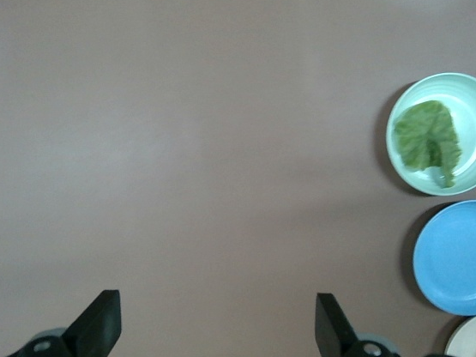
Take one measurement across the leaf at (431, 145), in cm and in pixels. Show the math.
Actual size ~ 9.9 cm
Opposite edges: (400, 154), (457, 138)
Apparent size = sqrt((457 - 400)**2 + (154 - 138)**2) = 59 px
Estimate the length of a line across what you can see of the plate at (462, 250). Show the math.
Actual size ~ 19.4 cm
Opposite edges: (461, 202), (461, 314)
Apparent size = 314 - 202 = 112 px
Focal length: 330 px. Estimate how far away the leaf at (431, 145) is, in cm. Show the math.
Distance from the camera = focal length * actual size / apparent size = 330 * 9.9 / 59 = 55.4 cm
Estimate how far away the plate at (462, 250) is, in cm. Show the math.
Distance from the camera = focal length * actual size / apparent size = 330 * 19.4 / 112 = 57.2 cm
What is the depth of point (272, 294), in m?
0.579
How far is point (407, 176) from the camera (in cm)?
54.8
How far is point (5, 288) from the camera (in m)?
0.570
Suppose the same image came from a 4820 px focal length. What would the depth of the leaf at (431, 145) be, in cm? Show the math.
Distance from the camera = focal length * actual size / apparent size = 4820 * 9.9 / 59 = 808.8 cm
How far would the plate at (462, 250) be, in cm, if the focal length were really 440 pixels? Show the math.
Distance from the camera = focal length * actual size / apparent size = 440 * 19.4 / 112 = 76.2 cm
